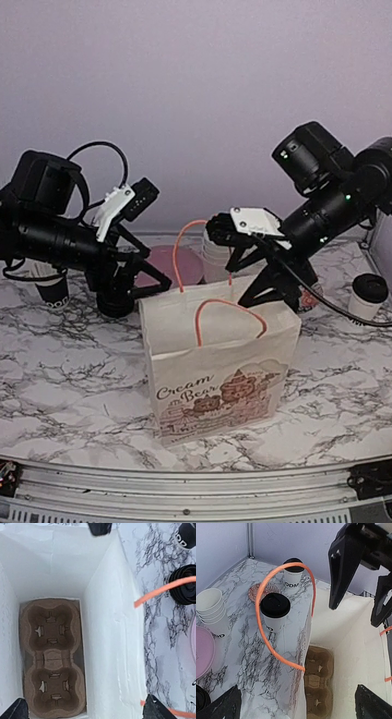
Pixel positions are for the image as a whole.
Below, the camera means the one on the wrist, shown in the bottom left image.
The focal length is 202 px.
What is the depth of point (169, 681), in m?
0.405
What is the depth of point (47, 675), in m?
0.341
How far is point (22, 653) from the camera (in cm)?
33.9
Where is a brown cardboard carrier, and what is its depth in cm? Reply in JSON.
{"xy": [51, 659], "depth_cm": 34.0}
